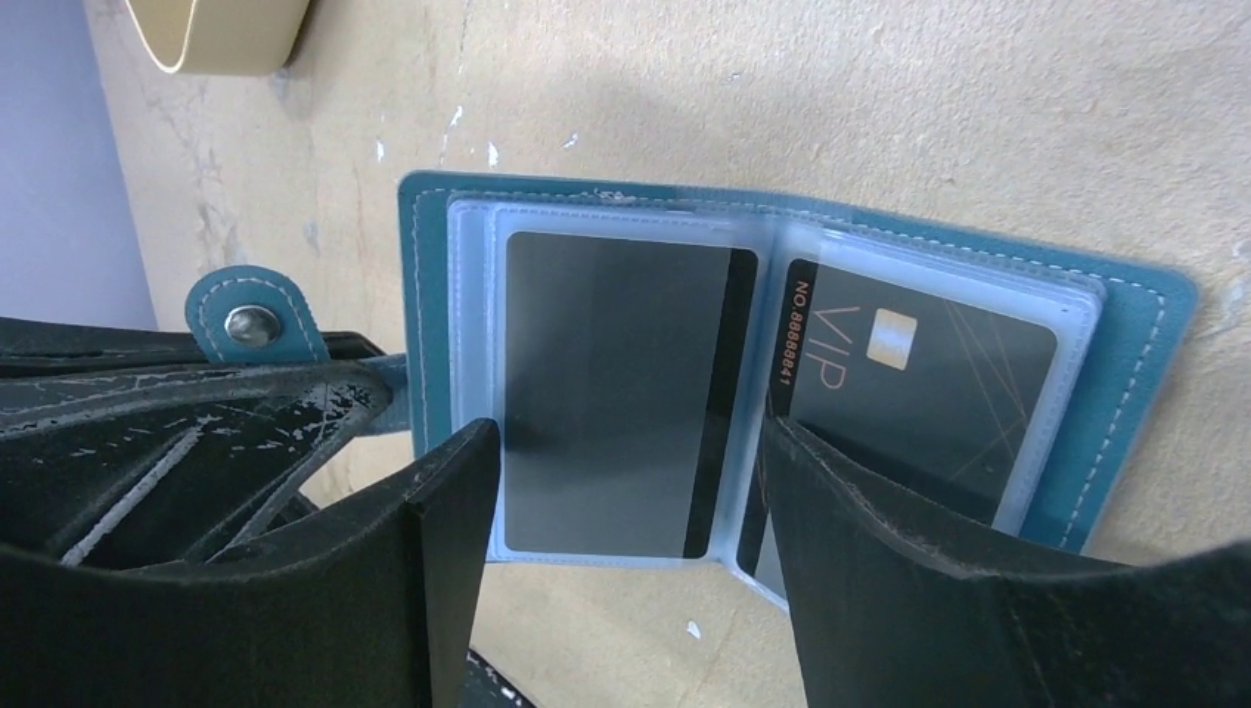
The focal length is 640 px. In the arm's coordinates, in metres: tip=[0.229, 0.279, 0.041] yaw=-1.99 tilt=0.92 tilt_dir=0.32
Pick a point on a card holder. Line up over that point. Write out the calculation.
Card holder: pixel (645, 261)
Where the gripper would land: (630, 430)
Error right in the image: about 0.005 m
Error up in the image: about 0.040 m
Image right, in the arm's axes = (cos(yaw), sin(yaw)) = (cos(-1.99), sin(-1.99)) = (-0.407, -0.913)
Image up, in the arm's axes = (-sin(yaw), cos(yaw)) = (0.913, -0.407)
Move = error right * image right + error up * image up = 0.005 * (-0.407, -0.913) + 0.040 * (0.913, -0.407) = (0.034, -0.021) m
Target = tip + move = (0.229, 0.279) + (0.034, -0.021) = (0.263, 0.258) m
Length of the move = sqrt(0.034^2 + (-0.021)^2) = 0.040 m
Already lined up (within 0.02 m)? 0.040 >= 0.02, so no
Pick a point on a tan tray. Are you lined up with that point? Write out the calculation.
Tan tray: pixel (205, 36)
Where the gripper would land: (630, 430)
Error right in the image: about -0.203 m
Error up in the image: about 0.111 m
Image right, in the arm's axes = (cos(yaw), sin(yaw)) = (cos(-1.99), sin(-1.99)) = (-0.407, -0.913)
Image up, in the arm's axes = (-sin(yaw), cos(yaw)) = (0.913, -0.407)
Move = error right * image right + error up * image up = -0.203 * (-0.407, -0.913) + 0.111 * (0.913, -0.407) = (0.184, 0.140) m
Target = tip + move = (0.229, 0.279) + (0.184, 0.140) = (0.413, 0.419) m
Length of the move = sqrt(0.184^2 + 0.140^2) = 0.231 m
Lined up (within 0.02 m)? 0.231 >= 0.02, so no
